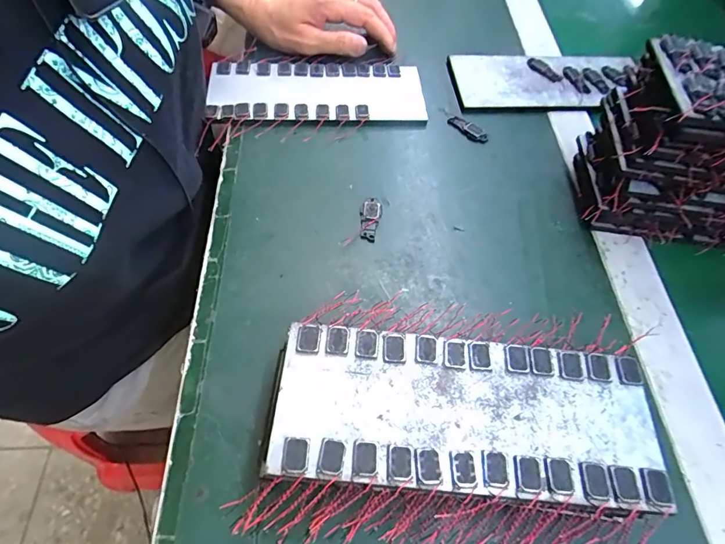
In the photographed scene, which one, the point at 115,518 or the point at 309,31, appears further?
the point at 115,518

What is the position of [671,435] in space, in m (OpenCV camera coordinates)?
(0.191, 0.101, 0.271)

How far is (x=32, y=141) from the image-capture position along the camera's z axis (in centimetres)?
19.3

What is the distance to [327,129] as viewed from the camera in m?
0.392

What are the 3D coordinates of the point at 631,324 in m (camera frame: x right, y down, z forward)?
(0.191, 0.037, 0.311)

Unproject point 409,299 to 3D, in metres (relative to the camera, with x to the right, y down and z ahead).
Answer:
(0.033, 0.019, 0.308)

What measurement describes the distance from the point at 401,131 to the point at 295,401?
27.5cm

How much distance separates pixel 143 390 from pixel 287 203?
0.768 ft

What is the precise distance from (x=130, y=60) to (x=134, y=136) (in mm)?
39

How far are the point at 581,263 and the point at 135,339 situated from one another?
1.243 feet

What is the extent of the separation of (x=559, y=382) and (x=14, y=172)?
0.285 meters

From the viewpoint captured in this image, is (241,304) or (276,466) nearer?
(276,466)

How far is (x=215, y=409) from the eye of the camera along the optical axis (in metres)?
0.265

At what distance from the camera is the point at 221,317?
0.296 metres

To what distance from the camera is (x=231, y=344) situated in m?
0.286

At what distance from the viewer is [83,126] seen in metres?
0.214

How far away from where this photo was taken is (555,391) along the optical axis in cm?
24.1

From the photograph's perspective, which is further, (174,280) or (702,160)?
(174,280)

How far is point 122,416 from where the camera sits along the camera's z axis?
1.384 feet

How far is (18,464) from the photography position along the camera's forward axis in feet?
2.868

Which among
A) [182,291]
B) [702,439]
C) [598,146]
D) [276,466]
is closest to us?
[276,466]

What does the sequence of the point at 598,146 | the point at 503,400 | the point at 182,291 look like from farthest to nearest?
the point at 182,291, the point at 598,146, the point at 503,400

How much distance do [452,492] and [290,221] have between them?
0.715ft
